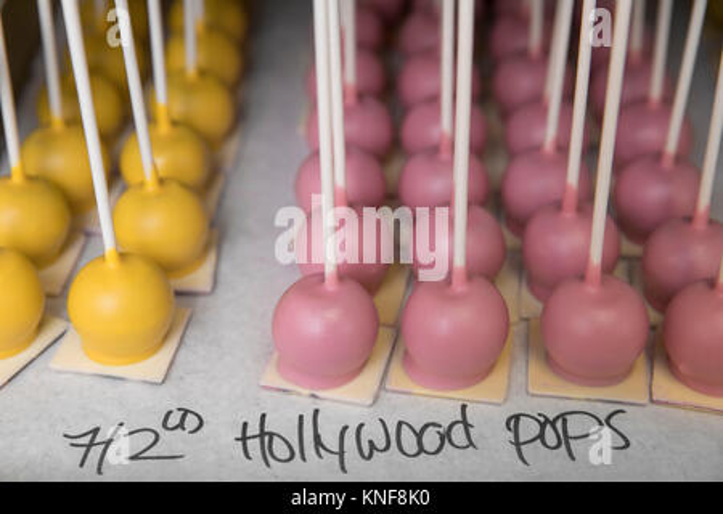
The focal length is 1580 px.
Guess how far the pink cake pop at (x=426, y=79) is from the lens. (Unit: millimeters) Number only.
699
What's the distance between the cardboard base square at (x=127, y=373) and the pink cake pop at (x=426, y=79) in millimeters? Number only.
209
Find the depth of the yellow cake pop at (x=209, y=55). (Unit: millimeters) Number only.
727
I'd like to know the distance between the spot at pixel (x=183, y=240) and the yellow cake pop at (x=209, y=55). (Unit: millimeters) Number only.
151
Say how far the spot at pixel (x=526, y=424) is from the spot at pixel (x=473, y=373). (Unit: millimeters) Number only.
26
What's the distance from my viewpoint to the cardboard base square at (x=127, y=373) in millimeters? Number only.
571
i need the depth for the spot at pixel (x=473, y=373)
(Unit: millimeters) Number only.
557
